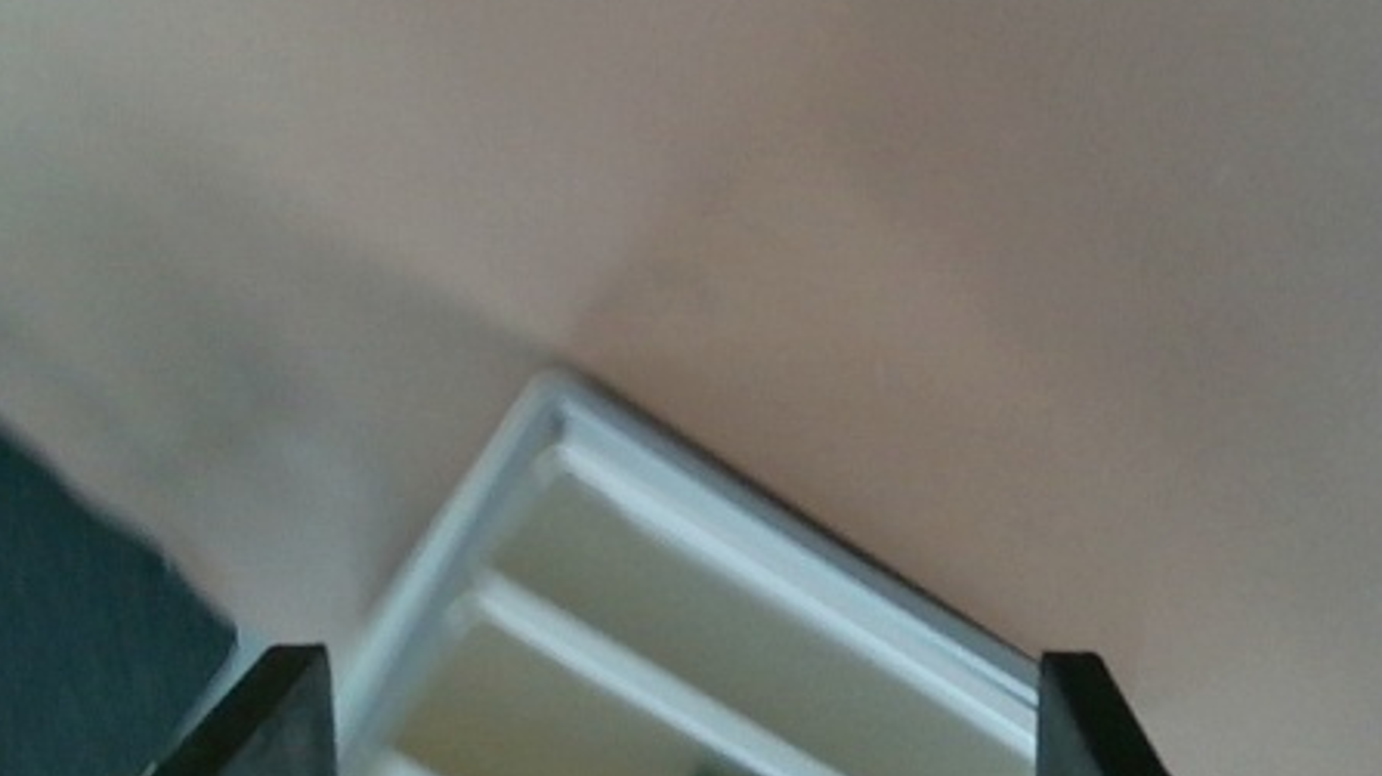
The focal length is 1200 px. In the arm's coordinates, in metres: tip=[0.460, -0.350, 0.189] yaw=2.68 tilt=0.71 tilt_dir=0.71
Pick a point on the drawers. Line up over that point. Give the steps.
Drawers: pixel (687, 703)
Going straight down, the gripper lands at: (958, 14)
Gap right in the image ≈ -0.058 m
Gap up in the image ≈ -0.241 m
Image right, in the arm's axes = (cos(yaw), sin(yaw)) = (cos(2.68), sin(2.68)) = (-0.895, 0.445)
Image up, in the arm's axes = (-sin(yaw), cos(yaw)) = (-0.445, -0.895)
Move = gap right × image right + gap up × image up = -0.058 × (-0.895, 0.445) + (-0.241) × (-0.445, -0.895) = (0.159, 0.190) m
New position = tip + move = (0.460, -0.350) + (0.159, 0.190) = (0.619, -0.160) m
Length of the move = √(0.159² + 0.190²) = 0.248 m
Lined up before the move (within 0.02 m)? 0.248 ≥ 0.02, so no
